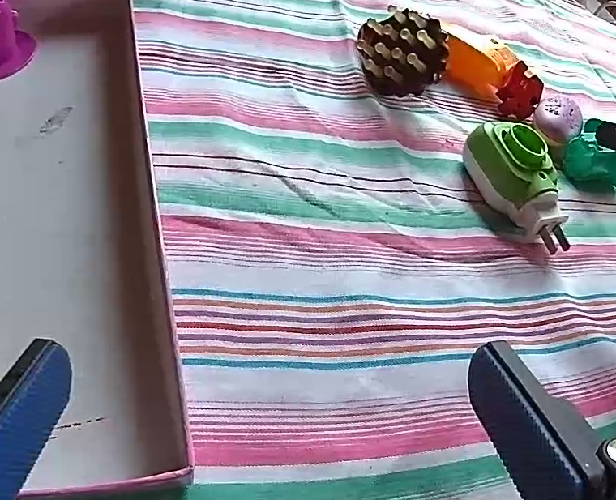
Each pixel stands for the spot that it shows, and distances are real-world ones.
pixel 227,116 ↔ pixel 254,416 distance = 16.5 centimeters
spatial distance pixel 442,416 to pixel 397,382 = 2.5 centimeters
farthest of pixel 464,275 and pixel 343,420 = pixel 464,275
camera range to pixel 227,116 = 26.7 centimeters
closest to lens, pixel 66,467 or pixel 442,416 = pixel 66,467
